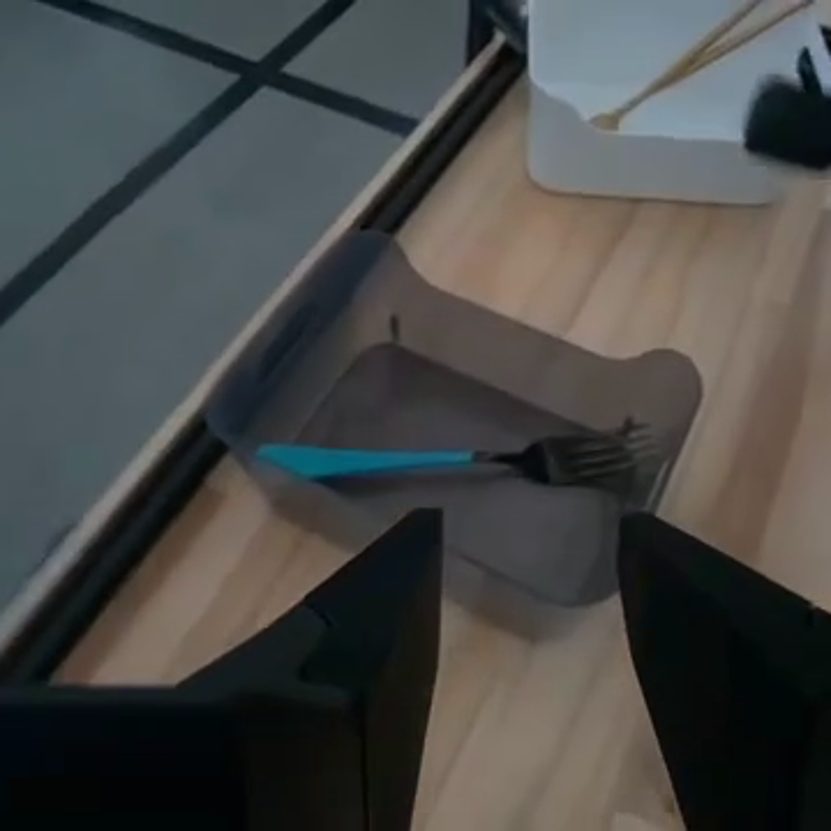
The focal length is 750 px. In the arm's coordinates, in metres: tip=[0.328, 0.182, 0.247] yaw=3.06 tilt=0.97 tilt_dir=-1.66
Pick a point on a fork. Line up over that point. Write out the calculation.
Fork: at (580, 458)
Going straight down, the gripper lands at: (493, 814)
Gap right in the picture: about 0.048 m
Gap up in the picture: about 0.171 m
Picture right, in the arm's axes = (cos(yaw), sin(yaw)) = (cos(3.06), sin(3.06)) = (-0.997, 0.082)
Picture up, in the arm's axes = (-sin(yaw), cos(yaw)) = (-0.082, -0.997)
Move = gap right * picture right + gap up * picture up = 0.048 * (-0.997, 0.082) + 0.171 * (-0.082, -0.997) = (-0.062, -0.167) m
Goal = tip + move = (0.328, 0.182) + (-0.062, -0.167) = (0.266, 0.015) m
Distance to move = sqrt((-0.062)^2 + (-0.167)^2) = 0.178 m
Lined up to begin with (within 0.02 m)? 0.178 >= 0.02, so no
